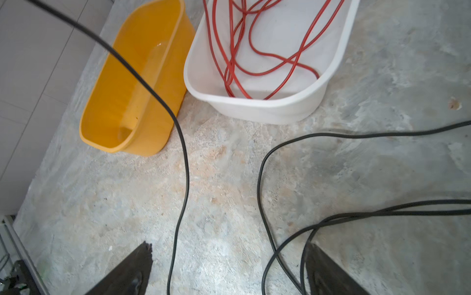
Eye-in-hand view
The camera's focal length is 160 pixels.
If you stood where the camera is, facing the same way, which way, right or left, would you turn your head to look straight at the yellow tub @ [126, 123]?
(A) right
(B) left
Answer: B
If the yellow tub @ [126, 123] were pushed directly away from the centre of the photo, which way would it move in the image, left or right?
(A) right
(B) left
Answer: B
